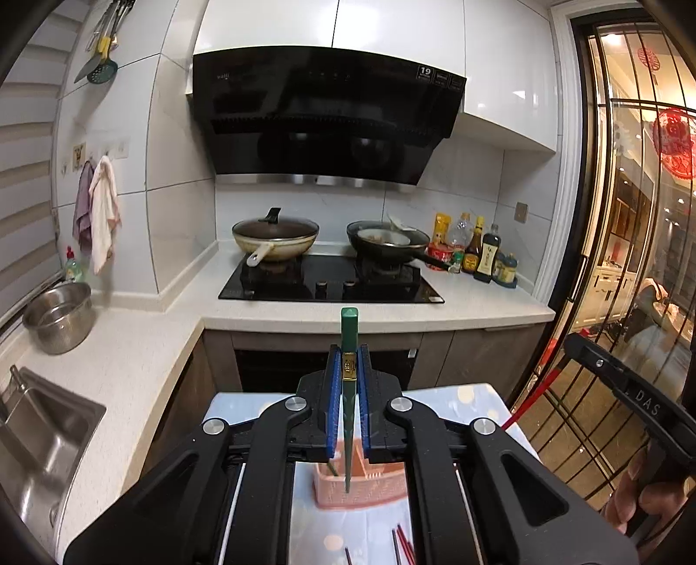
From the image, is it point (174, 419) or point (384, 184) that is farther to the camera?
point (384, 184)

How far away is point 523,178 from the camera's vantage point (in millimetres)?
1050

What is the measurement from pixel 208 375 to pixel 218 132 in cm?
87.5

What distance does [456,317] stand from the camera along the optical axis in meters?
0.814

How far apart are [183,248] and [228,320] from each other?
0.348 meters

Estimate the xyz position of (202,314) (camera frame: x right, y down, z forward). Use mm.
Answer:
(-416, 92, 686)

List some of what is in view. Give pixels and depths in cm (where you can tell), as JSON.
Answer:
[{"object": "green chopstick", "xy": [348, 339]}, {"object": "pink basket", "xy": [374, 489], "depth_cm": 29.1}]

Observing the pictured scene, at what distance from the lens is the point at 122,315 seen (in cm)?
60.4

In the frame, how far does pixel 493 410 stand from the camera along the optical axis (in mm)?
528

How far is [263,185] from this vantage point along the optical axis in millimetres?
1107

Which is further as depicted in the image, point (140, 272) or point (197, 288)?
point (197, 288)

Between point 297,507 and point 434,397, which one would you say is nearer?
point 297,507

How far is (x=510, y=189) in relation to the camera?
1161mm

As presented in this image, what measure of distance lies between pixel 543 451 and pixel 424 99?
1618 mm

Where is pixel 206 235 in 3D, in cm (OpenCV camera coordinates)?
(-61.5, -20.3, 104.5)

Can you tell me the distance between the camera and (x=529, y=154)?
38.48 inches

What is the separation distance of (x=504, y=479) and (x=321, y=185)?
47.74 inches

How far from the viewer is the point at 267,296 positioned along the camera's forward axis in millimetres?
823
